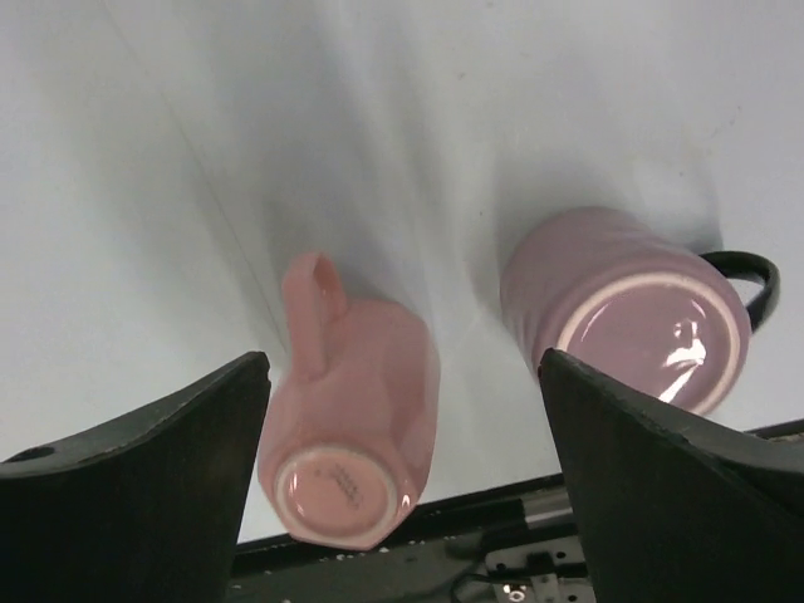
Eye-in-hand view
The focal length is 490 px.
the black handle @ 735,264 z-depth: 9.5 inches
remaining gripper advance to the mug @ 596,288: 1.5 inches
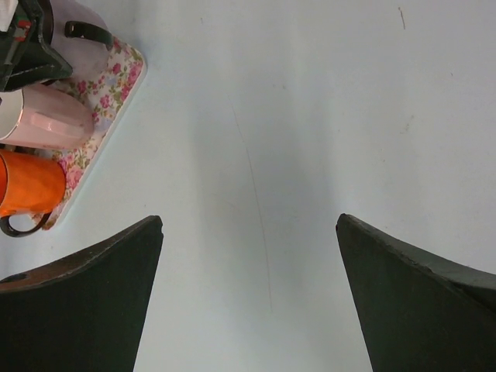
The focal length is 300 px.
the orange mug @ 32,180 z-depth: 15.6 inches
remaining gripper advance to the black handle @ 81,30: 8.9 inches
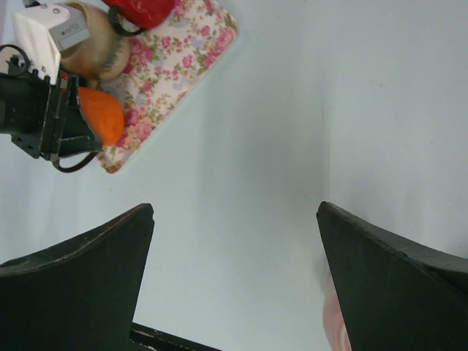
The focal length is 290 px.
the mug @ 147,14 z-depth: 15.9 inches
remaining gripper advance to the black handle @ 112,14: 12.8 inches
